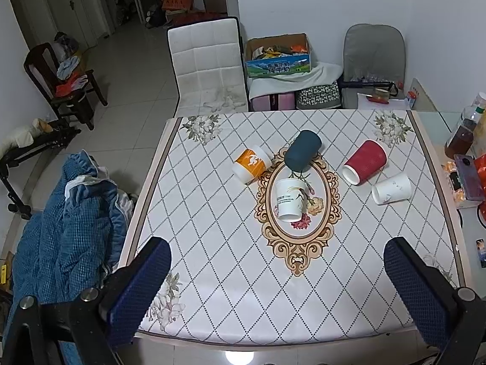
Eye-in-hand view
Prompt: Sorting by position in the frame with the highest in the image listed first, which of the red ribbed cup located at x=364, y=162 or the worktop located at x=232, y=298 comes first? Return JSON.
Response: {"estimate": "the red ribbed cup"}

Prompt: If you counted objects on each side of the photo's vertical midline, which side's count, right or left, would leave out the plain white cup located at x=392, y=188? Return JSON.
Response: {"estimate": "left"}

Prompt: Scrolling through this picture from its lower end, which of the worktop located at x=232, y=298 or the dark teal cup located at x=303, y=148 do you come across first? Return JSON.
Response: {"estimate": "the worktop"}

